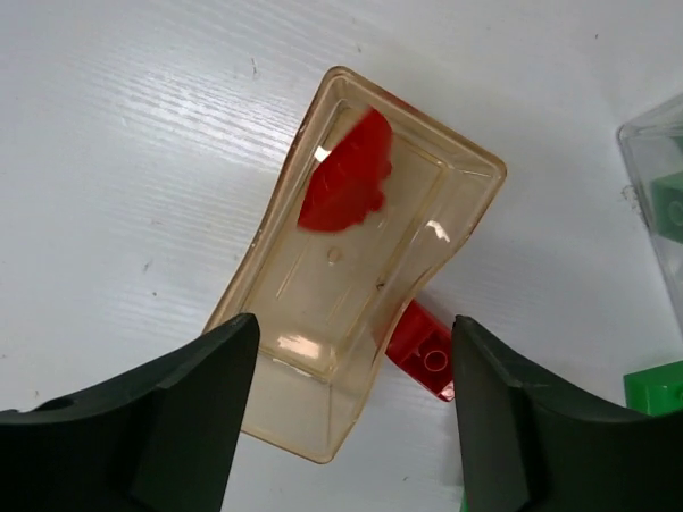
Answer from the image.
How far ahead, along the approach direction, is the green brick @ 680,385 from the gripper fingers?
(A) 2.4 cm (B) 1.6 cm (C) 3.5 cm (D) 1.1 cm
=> C
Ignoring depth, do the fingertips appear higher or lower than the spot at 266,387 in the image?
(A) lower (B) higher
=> B
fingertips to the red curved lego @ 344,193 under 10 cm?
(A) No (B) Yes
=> B
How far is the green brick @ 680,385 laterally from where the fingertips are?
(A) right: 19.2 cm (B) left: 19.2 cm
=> A
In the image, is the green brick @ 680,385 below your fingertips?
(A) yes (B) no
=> A
